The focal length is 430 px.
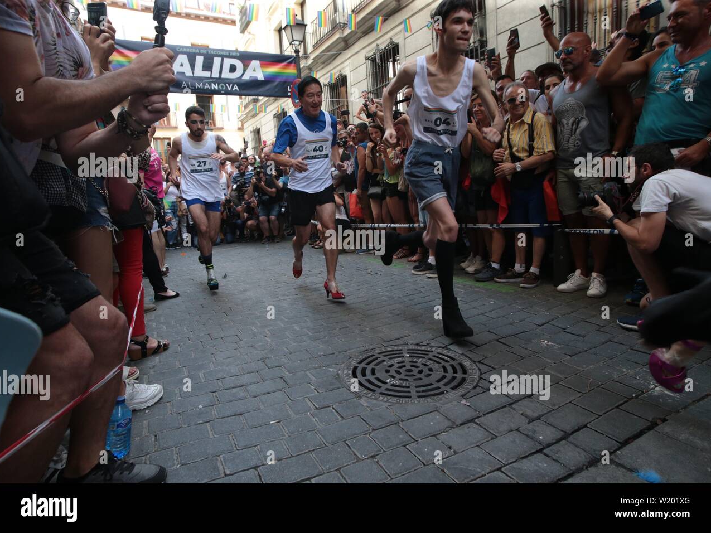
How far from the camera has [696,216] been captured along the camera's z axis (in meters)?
2.78

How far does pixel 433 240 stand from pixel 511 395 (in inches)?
79.8

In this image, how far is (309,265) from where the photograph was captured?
24.9 feet

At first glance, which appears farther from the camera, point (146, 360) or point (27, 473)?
point (146, 360)

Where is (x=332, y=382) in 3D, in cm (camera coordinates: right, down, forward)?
(-15, 76, 284)

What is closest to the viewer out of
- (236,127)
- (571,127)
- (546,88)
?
(571,127)

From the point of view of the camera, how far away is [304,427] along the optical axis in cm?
230

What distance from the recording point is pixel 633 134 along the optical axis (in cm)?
459

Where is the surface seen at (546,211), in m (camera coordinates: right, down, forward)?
(2.29, -0.66, 5.15)

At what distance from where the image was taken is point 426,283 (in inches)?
219

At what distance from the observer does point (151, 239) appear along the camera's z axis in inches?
222

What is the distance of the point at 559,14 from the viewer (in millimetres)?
7874

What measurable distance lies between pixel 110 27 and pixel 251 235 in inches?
415

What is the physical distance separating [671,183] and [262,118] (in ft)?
89.9

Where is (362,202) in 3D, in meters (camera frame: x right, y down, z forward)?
(0.15, -1.31, 8.73)

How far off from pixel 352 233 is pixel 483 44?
18.3 ft

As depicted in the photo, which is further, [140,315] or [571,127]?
[571,127]

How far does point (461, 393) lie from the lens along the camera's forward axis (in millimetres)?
2588

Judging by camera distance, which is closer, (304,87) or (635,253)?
(635,253)

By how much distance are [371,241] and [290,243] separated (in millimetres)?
3806

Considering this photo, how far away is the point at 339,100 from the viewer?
1698 cm

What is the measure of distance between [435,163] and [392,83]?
83cm
